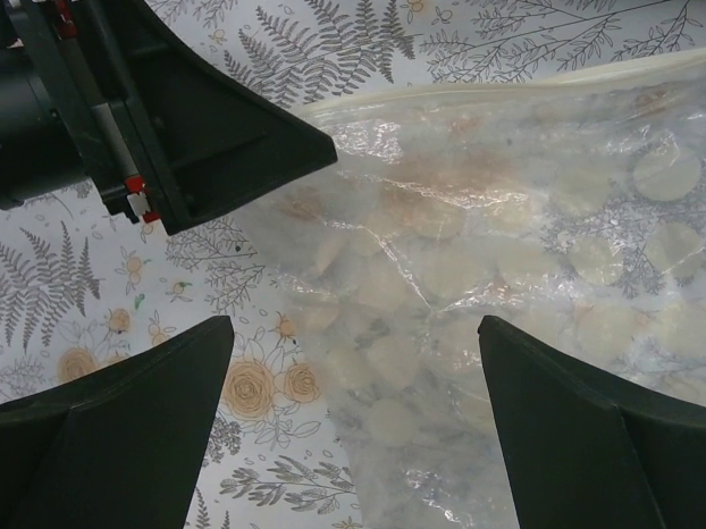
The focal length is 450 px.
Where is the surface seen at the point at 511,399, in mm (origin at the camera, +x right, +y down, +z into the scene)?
(42, 36, 118)

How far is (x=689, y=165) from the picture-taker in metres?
0.238

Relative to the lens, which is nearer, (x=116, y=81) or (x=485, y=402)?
(x=116, y=81)

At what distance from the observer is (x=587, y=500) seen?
3.09 inches

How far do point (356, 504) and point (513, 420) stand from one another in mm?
205

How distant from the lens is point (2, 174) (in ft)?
0.541

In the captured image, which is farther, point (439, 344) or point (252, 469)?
point (252, 469)

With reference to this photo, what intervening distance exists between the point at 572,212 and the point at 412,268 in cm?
9.8

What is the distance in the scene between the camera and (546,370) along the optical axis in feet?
0.314

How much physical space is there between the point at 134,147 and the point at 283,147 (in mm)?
60

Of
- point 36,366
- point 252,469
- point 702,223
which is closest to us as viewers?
point 702,223

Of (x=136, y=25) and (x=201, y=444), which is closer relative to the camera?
(x=201, y=444)

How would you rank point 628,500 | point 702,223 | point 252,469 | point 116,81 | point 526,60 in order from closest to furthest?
point 628,500
point 116,81
point 702,223
point 526,60
point 252,469

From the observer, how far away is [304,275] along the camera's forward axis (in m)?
0.297

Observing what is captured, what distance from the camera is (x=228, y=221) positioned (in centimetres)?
31.3

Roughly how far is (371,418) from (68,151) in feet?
0.709

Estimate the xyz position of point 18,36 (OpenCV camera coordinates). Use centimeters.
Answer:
(-11.6, -7.9, 15.6)

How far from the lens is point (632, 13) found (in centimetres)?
24.8

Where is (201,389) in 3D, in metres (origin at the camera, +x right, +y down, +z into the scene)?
(-0.042, 0.034, 0.122)

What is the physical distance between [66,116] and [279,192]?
6.25 inches

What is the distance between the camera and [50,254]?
356 millimetres

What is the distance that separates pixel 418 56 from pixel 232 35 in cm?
13.6

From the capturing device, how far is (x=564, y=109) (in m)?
0.256
